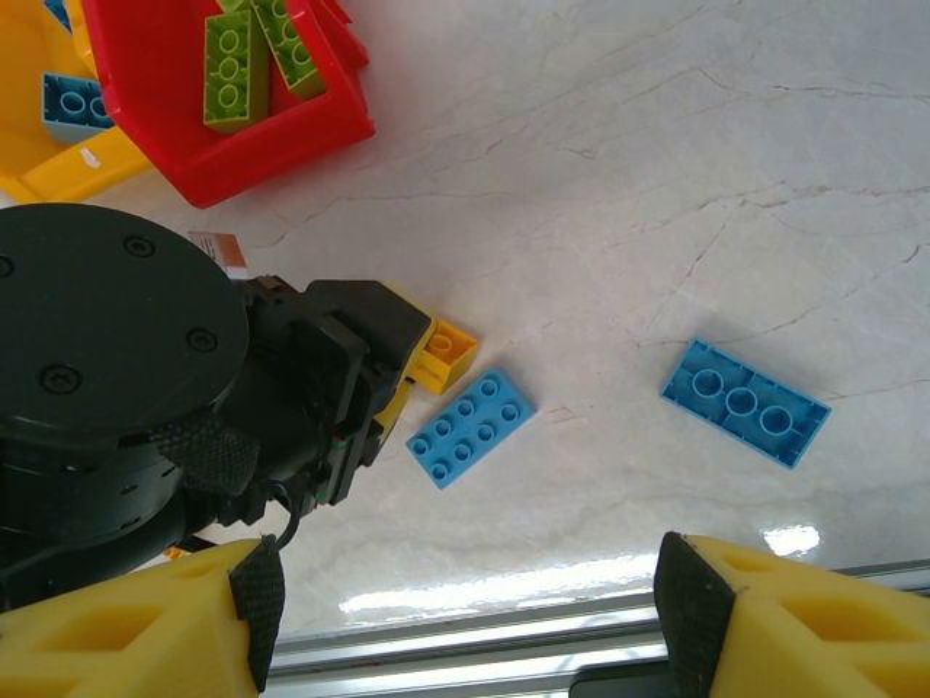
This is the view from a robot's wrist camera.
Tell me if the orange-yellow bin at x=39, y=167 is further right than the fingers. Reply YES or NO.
NO
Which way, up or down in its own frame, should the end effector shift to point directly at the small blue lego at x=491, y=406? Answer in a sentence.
In the gripper's frame, pointing straight at the small blue lego at x=491, y=406 requires the gripper to move down.
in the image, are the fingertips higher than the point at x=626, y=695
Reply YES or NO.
YES.
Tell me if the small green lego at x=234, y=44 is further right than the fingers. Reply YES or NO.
NO
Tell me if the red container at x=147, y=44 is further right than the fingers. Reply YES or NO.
NO
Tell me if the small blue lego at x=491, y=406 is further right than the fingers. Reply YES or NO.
YES
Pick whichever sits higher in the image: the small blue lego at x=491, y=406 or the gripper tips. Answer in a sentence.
In the image, the small blue lego at x=491, y=406 appears higher than the gripper tips.
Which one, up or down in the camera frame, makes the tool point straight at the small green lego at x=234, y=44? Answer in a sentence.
For pointing at the small green lego at x=234, y=44, the required shift in the wrist image is up.
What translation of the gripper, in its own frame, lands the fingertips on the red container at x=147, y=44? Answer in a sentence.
The fingertips will meet the red container at x=147, y=44 after a gripper-frame move of 17.8 cm left, 8.7 cm up and 29.2 cm forward.
